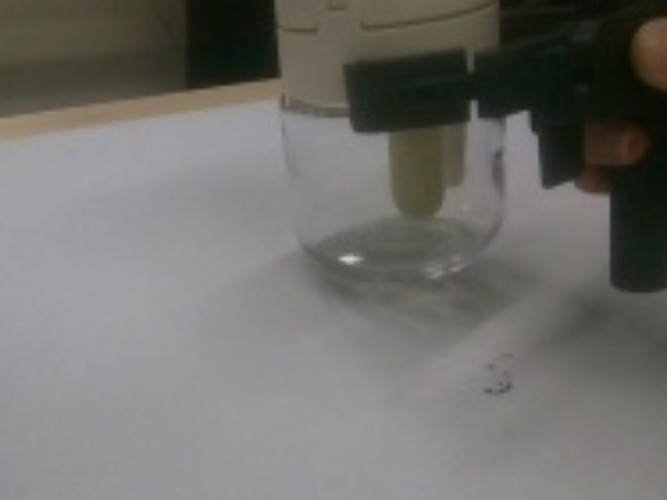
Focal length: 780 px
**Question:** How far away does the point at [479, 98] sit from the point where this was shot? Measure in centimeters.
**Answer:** It's roughly 25.3 centimeters from the lens.

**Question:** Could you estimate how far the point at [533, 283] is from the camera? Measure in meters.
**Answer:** Roughly 0.355 meters from the viewpoint.

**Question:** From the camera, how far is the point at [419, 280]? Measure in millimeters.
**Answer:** Maybe 341 millimeters.

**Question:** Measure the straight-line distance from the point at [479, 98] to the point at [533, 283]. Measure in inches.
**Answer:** Around 5.0 inches, point to point.

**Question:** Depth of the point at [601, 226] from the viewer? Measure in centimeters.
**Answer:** Its depth is about 42.8 centimeters.

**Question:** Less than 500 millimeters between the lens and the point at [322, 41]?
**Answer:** yes

